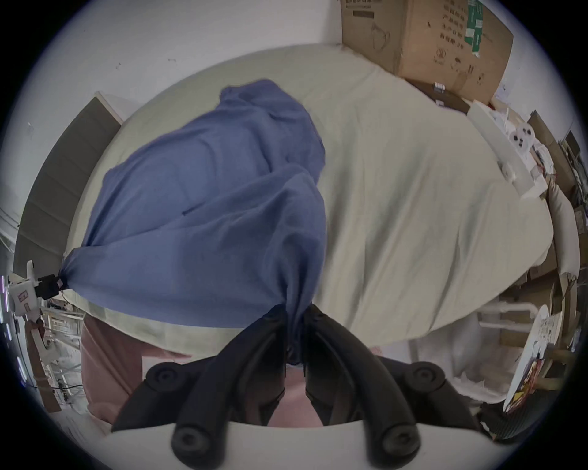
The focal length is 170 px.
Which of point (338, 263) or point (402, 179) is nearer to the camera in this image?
point (338, 263)

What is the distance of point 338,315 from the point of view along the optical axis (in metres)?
0.15

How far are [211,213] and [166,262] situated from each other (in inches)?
3.63

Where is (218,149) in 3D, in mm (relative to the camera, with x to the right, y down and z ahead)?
(-112, -127, 222)

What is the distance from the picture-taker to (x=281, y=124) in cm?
23.1

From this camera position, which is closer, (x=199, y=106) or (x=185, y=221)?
(x=185, y=221)

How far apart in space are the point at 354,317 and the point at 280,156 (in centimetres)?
20.3

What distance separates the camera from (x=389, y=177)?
19.3 centimetres

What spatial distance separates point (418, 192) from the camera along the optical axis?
7.13 inches

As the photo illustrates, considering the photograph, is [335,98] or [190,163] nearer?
[190,163]

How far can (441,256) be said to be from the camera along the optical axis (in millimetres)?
152

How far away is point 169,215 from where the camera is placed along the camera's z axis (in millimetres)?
213

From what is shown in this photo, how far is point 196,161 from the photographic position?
0.23 m

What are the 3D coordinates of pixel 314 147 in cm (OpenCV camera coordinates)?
(2.7, -11.7, 21.4)

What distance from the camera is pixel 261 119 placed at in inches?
8.89

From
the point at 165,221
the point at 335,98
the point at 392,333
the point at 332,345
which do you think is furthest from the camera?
the point at 335,98

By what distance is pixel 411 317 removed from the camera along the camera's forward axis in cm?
13.9

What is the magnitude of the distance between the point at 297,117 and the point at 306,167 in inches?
4.19

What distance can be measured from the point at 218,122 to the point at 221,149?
8.0cm

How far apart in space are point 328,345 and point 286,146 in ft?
0.74

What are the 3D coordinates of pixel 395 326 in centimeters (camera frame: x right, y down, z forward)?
(10.2, 9.3, 14.1)

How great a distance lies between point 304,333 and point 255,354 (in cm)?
3.3

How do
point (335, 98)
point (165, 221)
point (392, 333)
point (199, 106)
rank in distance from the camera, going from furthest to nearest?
1. point (199, 106)
2. point (335, 98)
3. point (165, 221)
4. point (392, 333)
